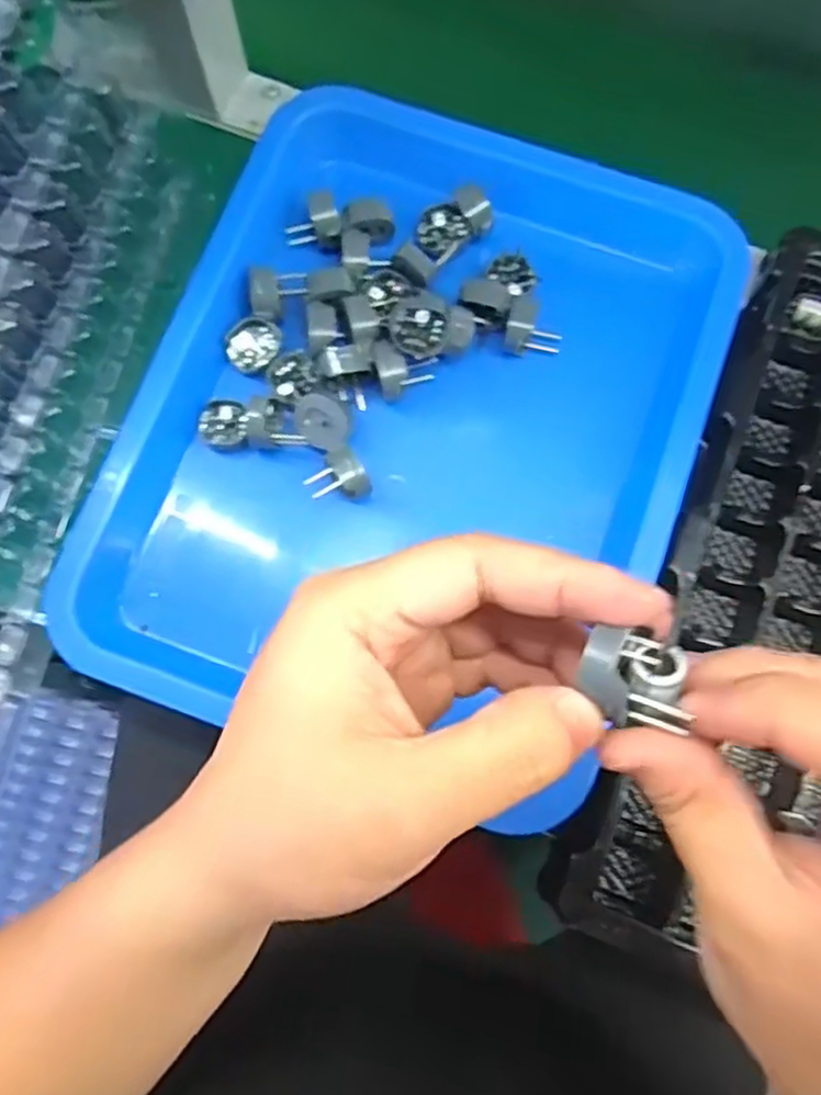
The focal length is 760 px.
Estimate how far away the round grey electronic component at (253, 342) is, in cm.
39.9
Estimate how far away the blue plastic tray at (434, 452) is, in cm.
39.3
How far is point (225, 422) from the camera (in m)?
0.39
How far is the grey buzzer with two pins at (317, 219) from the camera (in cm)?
41.1
